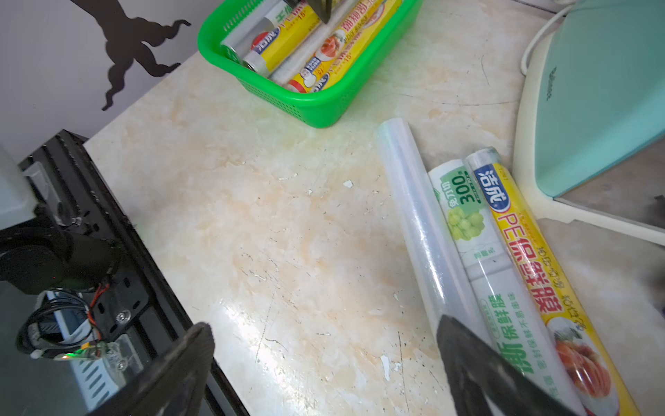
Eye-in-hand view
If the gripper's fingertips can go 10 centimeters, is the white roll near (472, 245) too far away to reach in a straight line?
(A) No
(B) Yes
(B)
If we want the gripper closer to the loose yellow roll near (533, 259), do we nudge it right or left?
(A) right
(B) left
(A)
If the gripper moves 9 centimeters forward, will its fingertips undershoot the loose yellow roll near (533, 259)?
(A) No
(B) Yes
(B)
